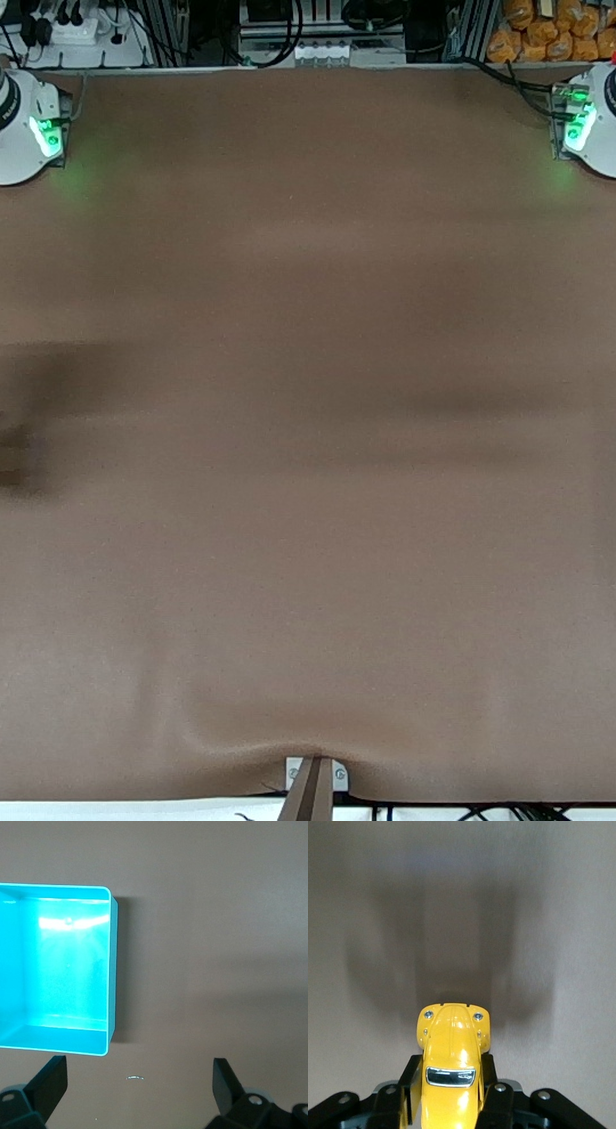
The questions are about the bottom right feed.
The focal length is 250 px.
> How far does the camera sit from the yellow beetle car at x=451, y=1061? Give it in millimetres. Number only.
140
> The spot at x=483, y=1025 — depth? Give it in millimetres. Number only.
152
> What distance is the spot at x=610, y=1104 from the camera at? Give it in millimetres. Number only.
167
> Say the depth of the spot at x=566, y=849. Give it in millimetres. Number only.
142
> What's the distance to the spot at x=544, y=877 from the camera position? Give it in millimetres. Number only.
146
